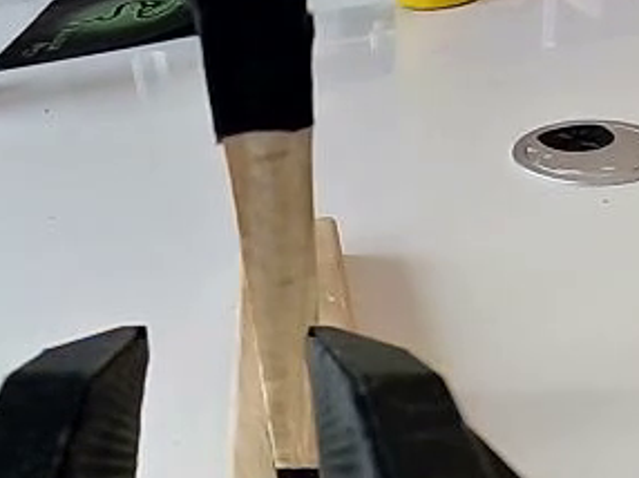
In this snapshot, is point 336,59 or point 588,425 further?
point 336,59

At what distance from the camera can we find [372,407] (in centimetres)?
7.1

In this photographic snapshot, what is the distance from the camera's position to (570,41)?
435mm

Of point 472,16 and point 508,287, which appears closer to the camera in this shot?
point 508,287

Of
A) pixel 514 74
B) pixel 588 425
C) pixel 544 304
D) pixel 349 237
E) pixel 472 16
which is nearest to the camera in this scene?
pixel 588 425

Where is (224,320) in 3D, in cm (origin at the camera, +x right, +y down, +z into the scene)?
(-3.4, 2.9, 23.6)

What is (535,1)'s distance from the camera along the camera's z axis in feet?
1.686

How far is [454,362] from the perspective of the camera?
0.679 ft

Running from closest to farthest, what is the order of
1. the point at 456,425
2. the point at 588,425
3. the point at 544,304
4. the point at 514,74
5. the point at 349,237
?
the point at 456,425
the point at 588,425
the point at 544,304
the point at 349,237
the point at 514,74

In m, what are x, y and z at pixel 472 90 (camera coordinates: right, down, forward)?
(0.080, -0.078, 0.389)

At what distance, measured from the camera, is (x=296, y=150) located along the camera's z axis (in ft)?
0.343

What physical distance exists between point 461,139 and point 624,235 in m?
0.102

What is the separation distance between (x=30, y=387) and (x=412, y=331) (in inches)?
6.47

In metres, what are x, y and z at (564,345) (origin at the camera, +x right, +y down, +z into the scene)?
(0.071, 0.032, 0.210)

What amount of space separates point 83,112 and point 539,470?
378mm

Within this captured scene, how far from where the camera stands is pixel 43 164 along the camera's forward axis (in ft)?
1.249

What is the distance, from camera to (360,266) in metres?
0.257

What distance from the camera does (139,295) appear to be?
0.255 m

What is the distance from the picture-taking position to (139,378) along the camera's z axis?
9.3 centimetres

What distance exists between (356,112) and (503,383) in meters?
0.219

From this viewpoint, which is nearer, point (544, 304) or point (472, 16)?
point (544, 304)
